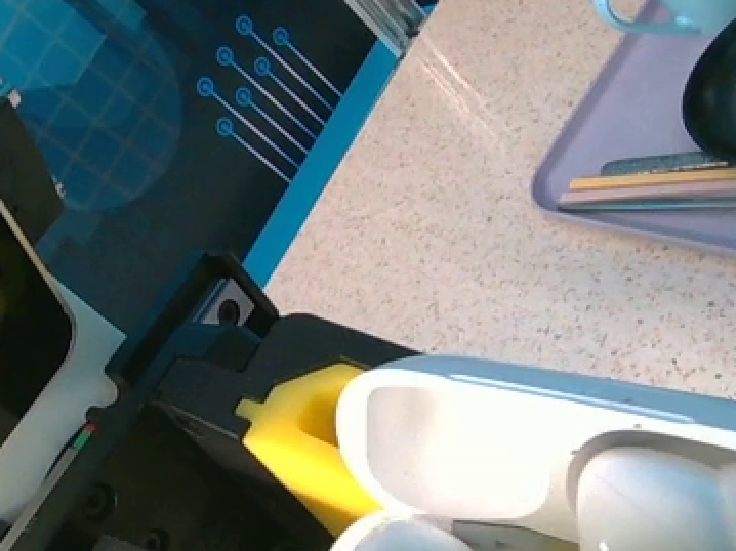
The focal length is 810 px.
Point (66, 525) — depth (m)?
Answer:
0.133 m.
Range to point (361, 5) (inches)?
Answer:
34.2 in.
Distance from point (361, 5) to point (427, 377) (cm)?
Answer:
82.4 cm.
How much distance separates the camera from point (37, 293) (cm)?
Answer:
12.6 cm.
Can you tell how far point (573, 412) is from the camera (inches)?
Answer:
3.6 in.
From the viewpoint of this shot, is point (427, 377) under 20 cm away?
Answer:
Yes.
